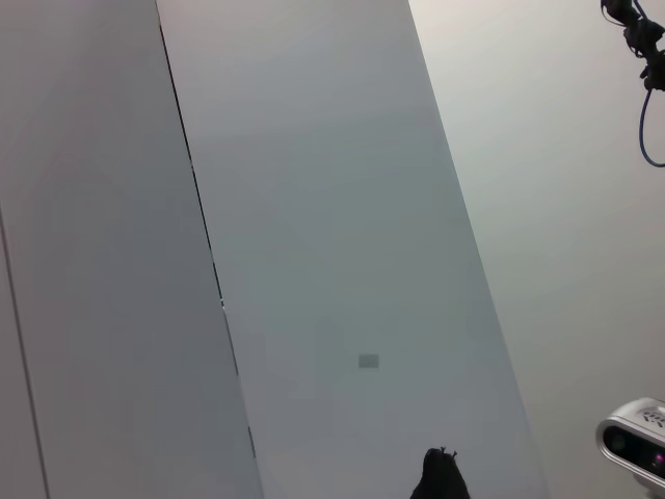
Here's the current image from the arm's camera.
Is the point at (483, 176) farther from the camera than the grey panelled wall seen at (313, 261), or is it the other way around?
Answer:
The point at (483, 176) sits farther back.
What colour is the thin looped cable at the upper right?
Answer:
The looped cable is dark blue.
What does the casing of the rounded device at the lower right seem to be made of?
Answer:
It seems to be made of metal or smooth, hard plastic.
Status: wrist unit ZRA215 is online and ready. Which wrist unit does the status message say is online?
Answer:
The status message says wrist unit ZRA215 is online.
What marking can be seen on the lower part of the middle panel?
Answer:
There is a small, darker grey rectangle on it.
